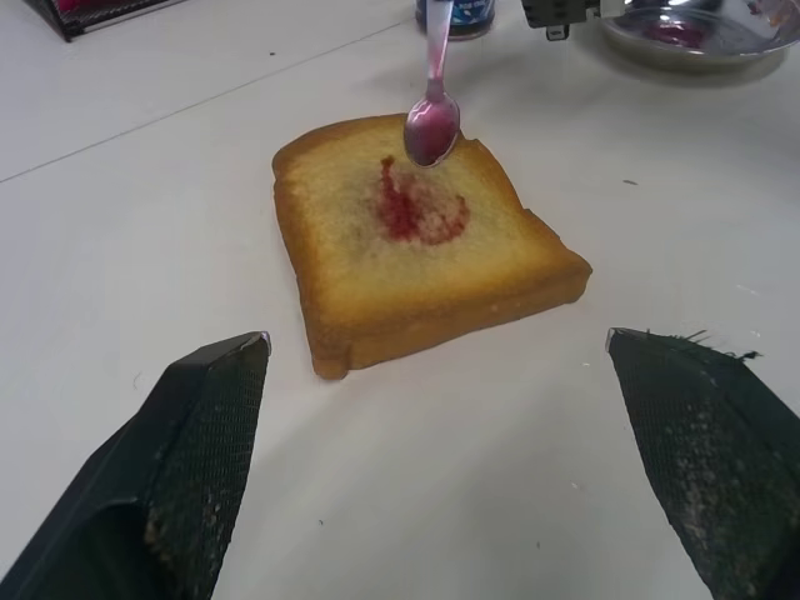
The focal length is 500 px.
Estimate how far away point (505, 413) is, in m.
0.169
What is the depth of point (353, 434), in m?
0.167
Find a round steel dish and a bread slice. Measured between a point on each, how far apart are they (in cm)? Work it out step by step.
Round steel dish: pixel (729, 40), depth ≈ 32.2 cm
Bread slice: pixel (413, 256), depth ≈ 19.0 cm
Difference across the image ≈ 26.7 cm
Depth difference = 32.2 − 19.0 = 13.2 cm
Straight-line distance = √(difference across the image² + depth difference²) = √(26.7² + 13.2²) = 29.8 cm
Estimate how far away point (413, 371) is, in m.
0.182
